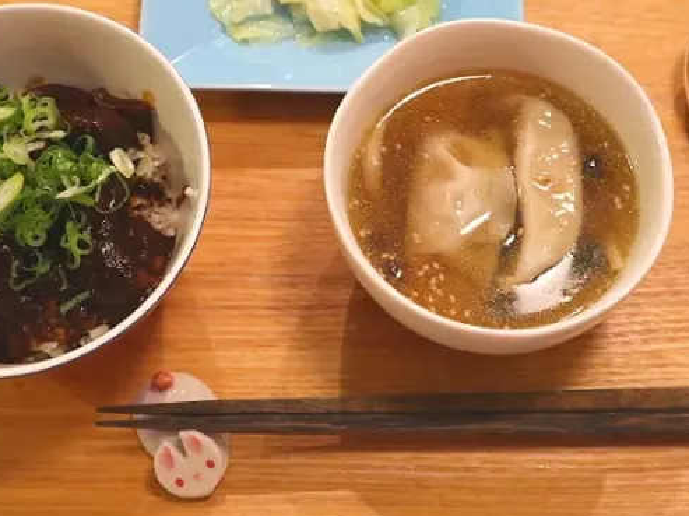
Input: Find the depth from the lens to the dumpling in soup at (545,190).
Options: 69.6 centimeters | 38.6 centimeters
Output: 38.6 centimeters
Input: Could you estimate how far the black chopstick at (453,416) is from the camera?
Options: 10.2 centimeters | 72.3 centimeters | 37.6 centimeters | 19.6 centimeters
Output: 37.6 centimeters
